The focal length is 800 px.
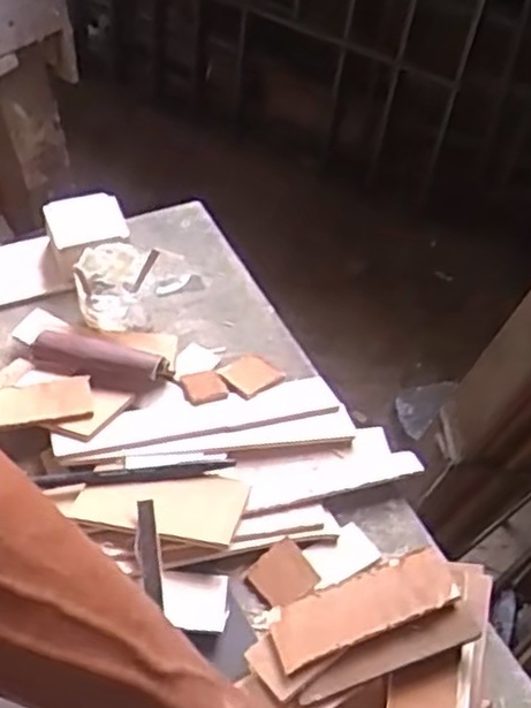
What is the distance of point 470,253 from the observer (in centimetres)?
152.9

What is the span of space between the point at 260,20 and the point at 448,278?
0.66m

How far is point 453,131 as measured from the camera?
1.66 meters

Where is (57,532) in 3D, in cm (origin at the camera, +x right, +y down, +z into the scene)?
(-7.4, 6.3, 27.6)

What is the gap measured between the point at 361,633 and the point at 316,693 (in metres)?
0.04

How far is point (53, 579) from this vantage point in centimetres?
27.0

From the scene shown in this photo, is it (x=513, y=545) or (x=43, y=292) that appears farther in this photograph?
(x=513, y=545)

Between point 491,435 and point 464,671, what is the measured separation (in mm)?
433

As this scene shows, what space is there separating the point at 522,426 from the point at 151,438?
17.21 inches

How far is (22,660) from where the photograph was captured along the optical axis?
0.27 meters

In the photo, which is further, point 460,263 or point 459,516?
point 460,263

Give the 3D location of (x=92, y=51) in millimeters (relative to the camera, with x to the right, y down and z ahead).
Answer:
(-430, -750, 2008)

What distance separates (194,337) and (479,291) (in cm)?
86.5

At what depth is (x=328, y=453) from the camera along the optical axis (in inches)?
23.02

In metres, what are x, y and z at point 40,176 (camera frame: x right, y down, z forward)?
(-0.323, -0.254, 1.149)

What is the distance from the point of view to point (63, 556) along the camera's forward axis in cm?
27.5

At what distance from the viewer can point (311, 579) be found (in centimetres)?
52.4

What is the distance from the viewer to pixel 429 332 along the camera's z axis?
1439 millimetres

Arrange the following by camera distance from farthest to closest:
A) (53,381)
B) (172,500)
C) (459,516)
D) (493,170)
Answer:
1. (493,170)
2. (459,516)
3. (53,381)
4. (172,500)

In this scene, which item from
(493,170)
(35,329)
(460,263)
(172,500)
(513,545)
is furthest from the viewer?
(493,170)

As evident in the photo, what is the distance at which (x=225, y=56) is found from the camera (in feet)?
6.04

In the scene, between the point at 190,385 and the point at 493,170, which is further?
the point at 493,170

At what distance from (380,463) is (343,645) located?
16.0 cm
